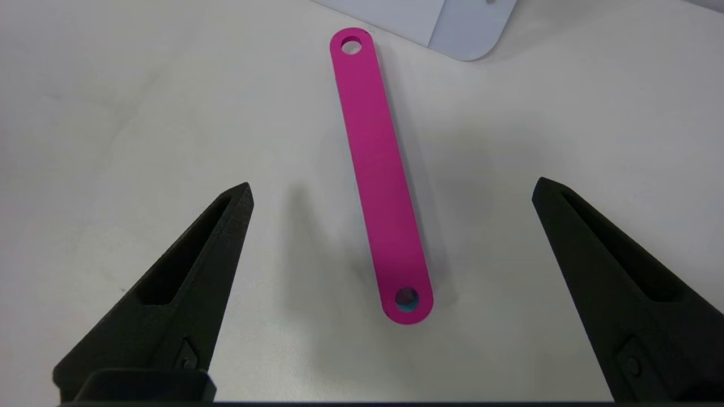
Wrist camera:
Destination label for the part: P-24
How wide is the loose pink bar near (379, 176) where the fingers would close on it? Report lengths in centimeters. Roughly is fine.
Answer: Approximately 2 centimetres
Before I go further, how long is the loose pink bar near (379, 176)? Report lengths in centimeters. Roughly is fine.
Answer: Approximately 13 centimetres
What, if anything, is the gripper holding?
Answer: The gripper is not holding anything.
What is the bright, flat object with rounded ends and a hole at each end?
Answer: A pink bar
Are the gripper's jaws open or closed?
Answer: Open
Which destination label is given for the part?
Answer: P-24
